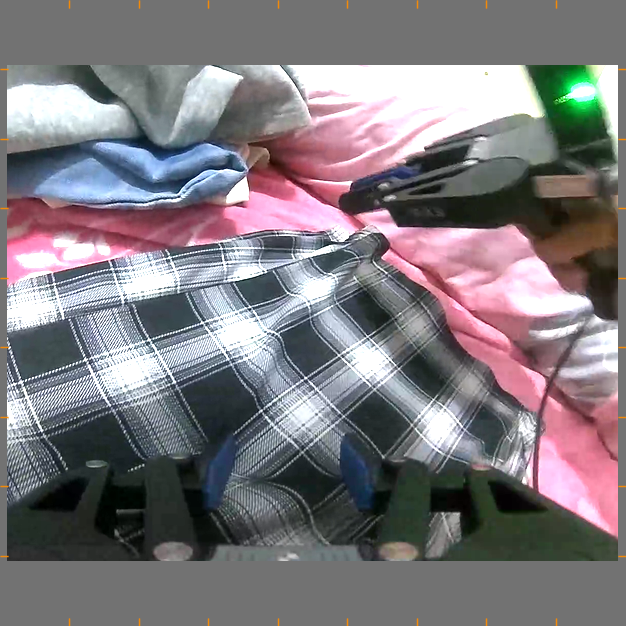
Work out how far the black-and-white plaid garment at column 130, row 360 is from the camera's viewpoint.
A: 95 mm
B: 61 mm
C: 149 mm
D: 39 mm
C: 149 mm
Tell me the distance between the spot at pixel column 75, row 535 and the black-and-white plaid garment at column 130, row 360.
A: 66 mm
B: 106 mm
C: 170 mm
B: 106 mm
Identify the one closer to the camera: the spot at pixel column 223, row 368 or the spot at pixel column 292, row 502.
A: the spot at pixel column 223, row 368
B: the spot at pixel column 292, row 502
B: the spot at pixel column 292, row 502
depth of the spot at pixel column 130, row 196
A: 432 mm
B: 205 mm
B: 205 mm
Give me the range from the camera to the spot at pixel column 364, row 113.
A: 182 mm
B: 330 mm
B: 330 mm
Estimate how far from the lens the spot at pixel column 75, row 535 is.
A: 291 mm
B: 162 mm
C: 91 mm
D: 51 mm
D: 51 mm
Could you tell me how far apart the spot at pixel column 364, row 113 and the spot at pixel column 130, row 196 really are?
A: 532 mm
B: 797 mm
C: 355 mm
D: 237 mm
D: 237 mm
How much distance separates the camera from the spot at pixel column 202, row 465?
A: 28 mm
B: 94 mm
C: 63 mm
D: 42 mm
B: 94 mm
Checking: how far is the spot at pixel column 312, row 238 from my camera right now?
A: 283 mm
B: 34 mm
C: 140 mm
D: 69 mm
A: 283 mm
